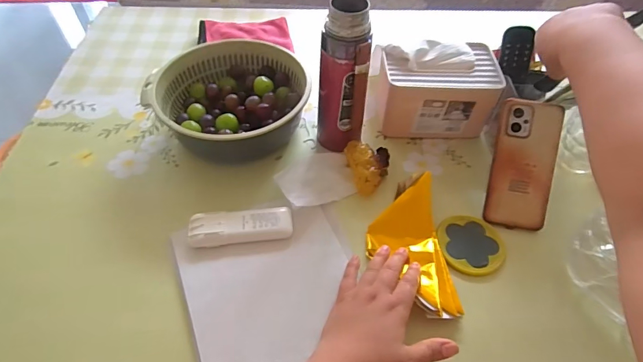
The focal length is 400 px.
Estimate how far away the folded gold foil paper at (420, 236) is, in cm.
48.9
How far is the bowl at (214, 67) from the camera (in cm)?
62.3
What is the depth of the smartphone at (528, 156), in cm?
52.4
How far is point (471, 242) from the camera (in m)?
0.505
